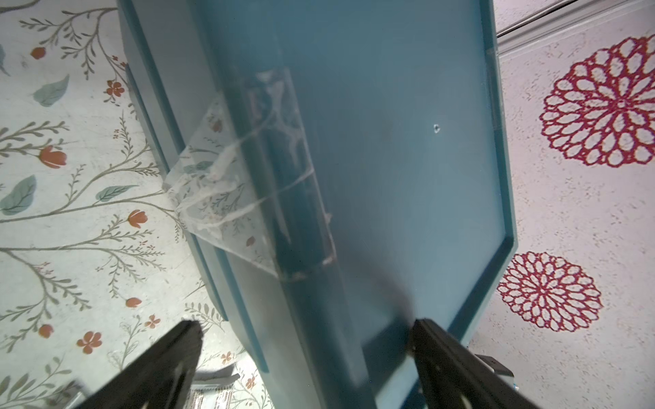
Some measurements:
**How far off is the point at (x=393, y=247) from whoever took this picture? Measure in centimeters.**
Approx. 9.3 centimeters

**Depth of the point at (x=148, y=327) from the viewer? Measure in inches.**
Approx. 8.7 inches

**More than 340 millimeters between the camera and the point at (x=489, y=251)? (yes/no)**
No

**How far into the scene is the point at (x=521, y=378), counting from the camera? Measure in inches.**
Approx. 23.0 inches

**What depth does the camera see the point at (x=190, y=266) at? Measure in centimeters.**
Approx. 24.2 centimeters

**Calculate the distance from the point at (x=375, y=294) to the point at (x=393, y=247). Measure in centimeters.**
Approx. 1.9 centimeters

